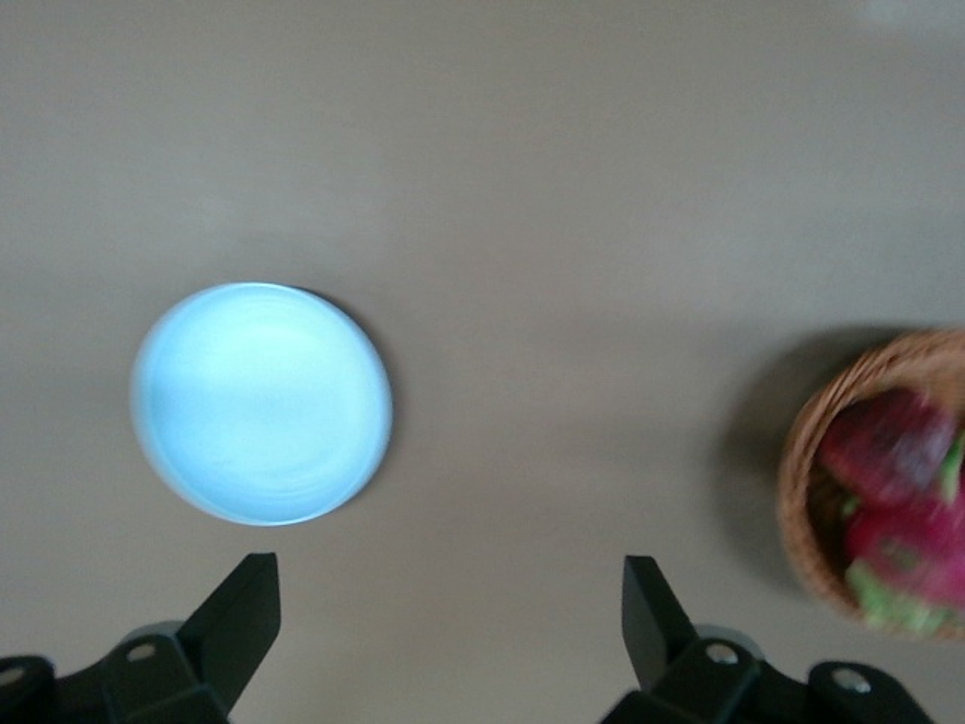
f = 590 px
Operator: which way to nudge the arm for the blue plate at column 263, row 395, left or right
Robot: Pretty sure it's left.
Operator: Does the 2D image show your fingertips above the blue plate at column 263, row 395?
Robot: Nope.
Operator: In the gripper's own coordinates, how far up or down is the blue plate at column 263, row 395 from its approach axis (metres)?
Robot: That's 0.012 metres up, gripper frame.
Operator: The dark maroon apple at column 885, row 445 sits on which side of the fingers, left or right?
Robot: For the dark maroon apple at column 885, row 445, it's right.
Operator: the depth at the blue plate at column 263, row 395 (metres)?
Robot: Close to 0.481 metres.
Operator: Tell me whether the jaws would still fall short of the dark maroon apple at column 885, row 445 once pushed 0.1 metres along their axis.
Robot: yep
